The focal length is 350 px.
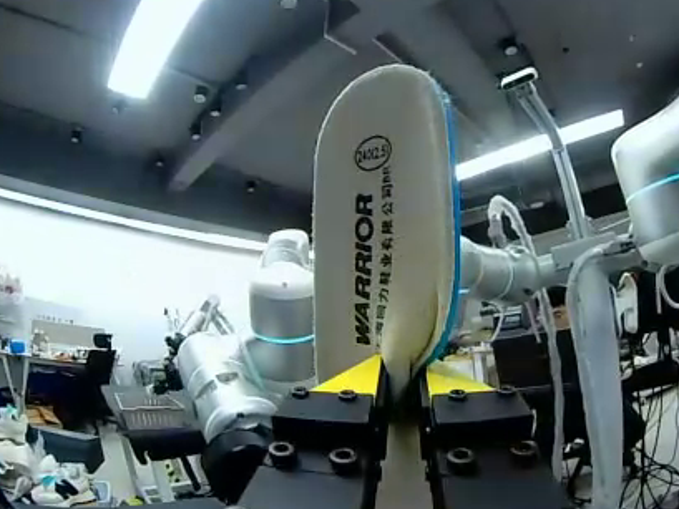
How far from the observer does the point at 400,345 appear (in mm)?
112

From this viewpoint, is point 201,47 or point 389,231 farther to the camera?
point 201,47

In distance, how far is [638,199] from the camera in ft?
1.027

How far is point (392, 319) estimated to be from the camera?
11.6 centimetres

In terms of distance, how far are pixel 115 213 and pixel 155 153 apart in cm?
95.7

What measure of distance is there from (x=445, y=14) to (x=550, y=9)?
0.942 metres

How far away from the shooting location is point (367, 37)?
2143 millimetres

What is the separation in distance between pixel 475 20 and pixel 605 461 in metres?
3.091

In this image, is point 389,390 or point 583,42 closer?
point 389,390

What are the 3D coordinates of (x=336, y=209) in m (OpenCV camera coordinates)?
(-0.001, -0.017, 0.135)

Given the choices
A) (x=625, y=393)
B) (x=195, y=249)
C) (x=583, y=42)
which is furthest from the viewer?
(x=195, y=249)

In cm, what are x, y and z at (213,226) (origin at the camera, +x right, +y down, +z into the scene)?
(-179.2, -37.0, 473.0)

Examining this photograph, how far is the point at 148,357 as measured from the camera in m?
3.921

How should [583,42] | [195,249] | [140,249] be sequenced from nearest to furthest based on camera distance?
[583,42], [140,249], [195,249]

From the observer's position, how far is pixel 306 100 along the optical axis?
3406 mm

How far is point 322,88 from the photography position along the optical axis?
3.247 metres

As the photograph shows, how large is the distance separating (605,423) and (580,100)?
389.7cm

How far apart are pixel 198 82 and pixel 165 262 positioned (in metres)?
2.526

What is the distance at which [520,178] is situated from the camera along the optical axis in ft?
13.910

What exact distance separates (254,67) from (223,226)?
2.553 metres

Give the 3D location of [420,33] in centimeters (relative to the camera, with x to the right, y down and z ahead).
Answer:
(62.0, -187.7, 250.1)

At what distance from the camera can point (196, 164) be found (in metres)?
3.876

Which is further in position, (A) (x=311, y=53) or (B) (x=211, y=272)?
(B) (x=211, y=272)
